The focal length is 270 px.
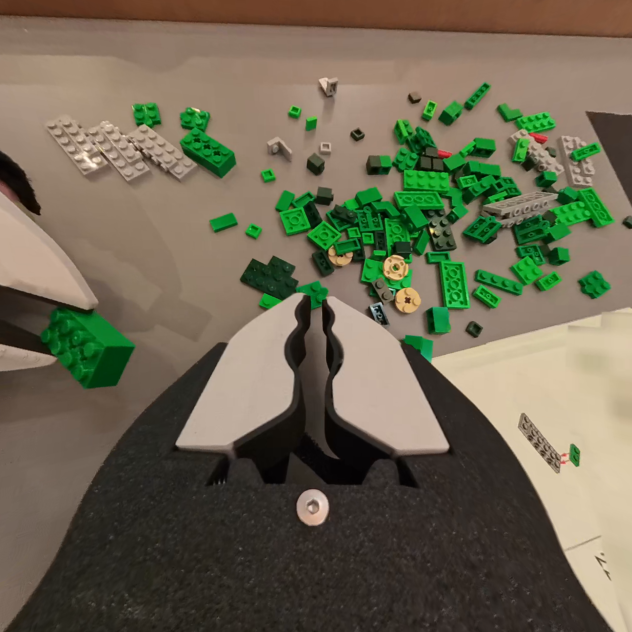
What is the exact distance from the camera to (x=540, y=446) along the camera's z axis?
0.518ft

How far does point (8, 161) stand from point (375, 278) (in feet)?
0.584

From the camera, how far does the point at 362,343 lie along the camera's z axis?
0.312 feet

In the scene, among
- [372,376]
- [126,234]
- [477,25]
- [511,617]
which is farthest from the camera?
[477,25]

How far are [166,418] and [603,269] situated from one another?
287 mm

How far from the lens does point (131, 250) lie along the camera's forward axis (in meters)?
0.165

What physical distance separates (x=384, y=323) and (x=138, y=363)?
0.465 feet

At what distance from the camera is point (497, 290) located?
0.186 m

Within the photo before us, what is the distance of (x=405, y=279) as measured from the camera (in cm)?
17.7

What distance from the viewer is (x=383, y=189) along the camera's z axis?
0.651 ft

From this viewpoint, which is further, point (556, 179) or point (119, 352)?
point (556, 179)

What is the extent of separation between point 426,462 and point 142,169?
219 millimetres

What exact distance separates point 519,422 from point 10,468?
26.8 centimetres

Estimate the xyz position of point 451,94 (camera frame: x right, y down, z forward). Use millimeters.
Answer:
(114, -186, 232)

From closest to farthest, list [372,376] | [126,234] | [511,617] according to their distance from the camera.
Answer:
[511,617] < [372,376] < [126,234]

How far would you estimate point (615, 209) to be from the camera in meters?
0.217

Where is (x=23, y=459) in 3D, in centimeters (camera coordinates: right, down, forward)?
(-14.1, 6.9, 13.1)

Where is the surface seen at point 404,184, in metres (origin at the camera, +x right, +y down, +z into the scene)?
(0.064, -0.094, 0.197)

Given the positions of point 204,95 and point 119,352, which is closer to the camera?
point 119,352

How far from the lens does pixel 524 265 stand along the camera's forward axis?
187 millimetres

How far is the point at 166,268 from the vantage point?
0.541 ft

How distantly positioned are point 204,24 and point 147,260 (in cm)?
21.1

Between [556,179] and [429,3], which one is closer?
[556,179]
